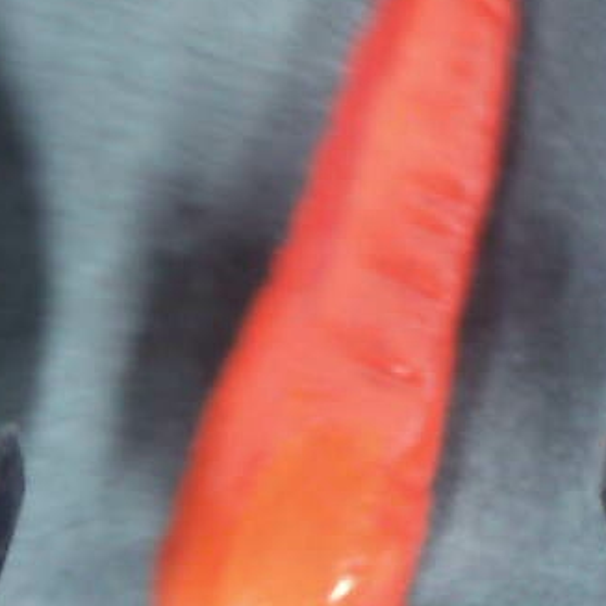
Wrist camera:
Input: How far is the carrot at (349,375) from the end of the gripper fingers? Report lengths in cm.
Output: The fingertips are 1.7 cm from the carrot at (349,375).
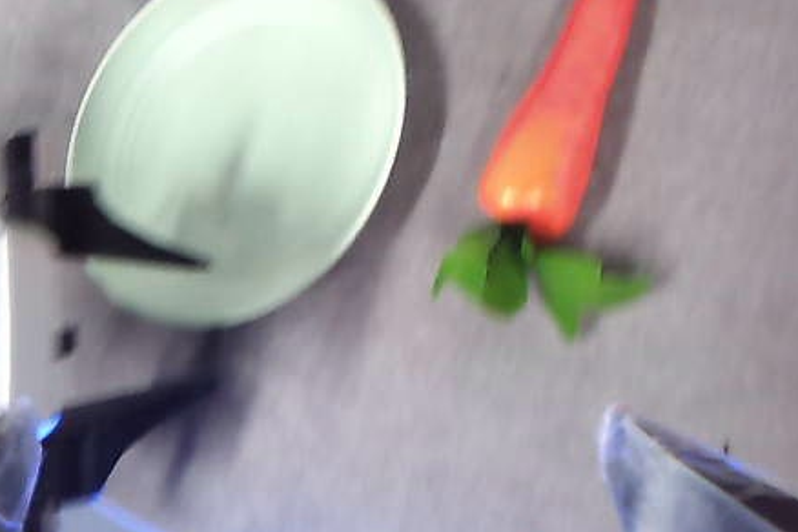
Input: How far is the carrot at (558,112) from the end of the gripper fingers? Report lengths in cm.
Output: The fingertips are 23.9 cm from the carrot at (558,112).
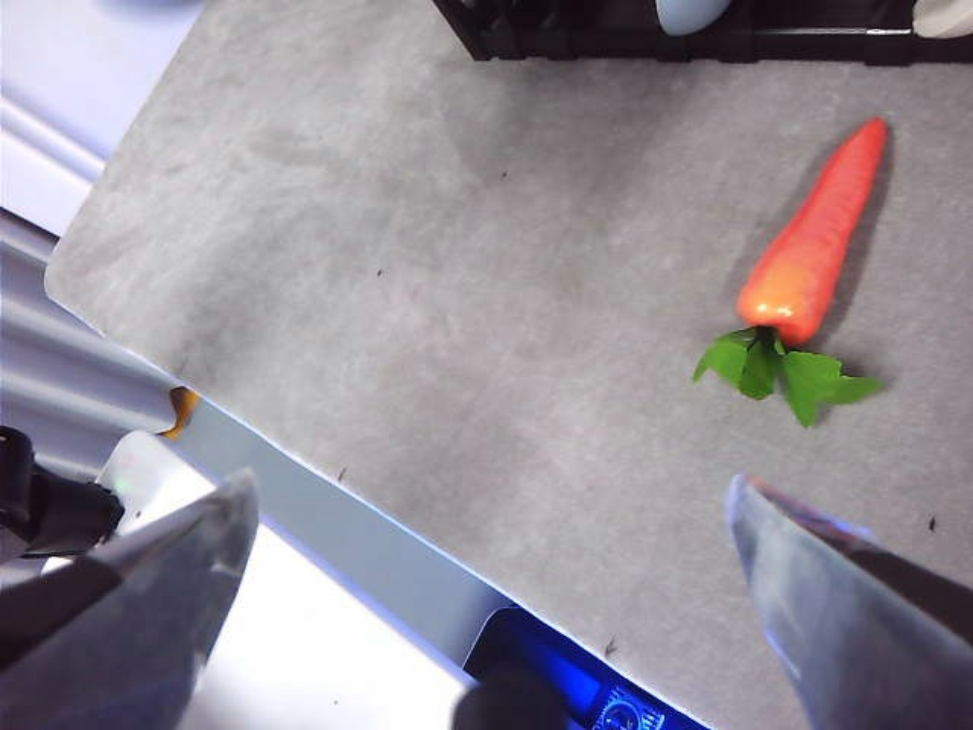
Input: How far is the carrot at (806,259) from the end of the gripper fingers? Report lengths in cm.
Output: The fingertips are 27.4 cm from the carrot at (806,259).
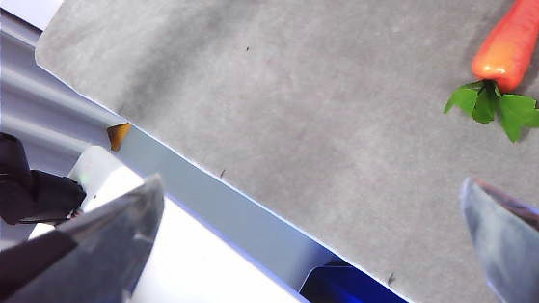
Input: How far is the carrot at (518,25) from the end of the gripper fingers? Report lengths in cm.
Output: The fingertips are 30.0 cm from the carrot at (518,25).
